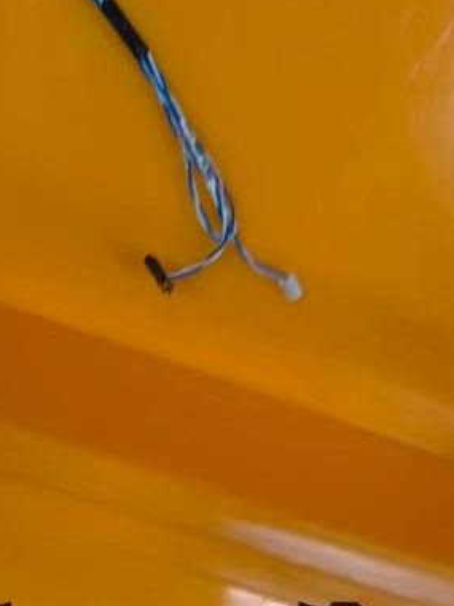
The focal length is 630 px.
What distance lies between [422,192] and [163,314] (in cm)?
9.8

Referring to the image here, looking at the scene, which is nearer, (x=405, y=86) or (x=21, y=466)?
(x=21, y=466)

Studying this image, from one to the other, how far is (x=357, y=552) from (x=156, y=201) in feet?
0.415

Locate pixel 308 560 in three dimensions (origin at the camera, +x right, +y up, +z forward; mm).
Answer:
(24, -76, 187)

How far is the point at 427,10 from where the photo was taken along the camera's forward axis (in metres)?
0.202

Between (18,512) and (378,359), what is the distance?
0.139 meters

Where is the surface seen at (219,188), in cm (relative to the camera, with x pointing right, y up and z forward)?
(-0.3, 3.8, 21.1)

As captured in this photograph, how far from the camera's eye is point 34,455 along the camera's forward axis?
16.9cm

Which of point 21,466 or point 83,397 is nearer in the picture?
point 21,466

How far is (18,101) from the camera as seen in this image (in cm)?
19.9

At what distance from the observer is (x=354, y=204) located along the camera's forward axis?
22.0 cm

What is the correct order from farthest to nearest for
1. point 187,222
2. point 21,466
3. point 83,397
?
point 187,222 > point 83,397 > point 21,466

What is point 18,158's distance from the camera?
204mm

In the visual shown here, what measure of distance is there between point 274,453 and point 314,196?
3.44 inches

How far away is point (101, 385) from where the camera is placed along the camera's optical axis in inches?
8.12

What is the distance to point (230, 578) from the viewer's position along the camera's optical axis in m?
0.187

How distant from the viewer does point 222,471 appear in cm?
19.1

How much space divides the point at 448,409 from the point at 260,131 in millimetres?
128

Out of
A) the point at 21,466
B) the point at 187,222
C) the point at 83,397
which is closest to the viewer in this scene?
the point at 21,466

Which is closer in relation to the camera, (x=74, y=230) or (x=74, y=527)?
(x=74, y=527)

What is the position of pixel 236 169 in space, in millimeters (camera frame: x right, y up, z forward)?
(3, 44, 212)

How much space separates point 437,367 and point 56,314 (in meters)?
0.142

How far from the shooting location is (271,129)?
0.686 feet
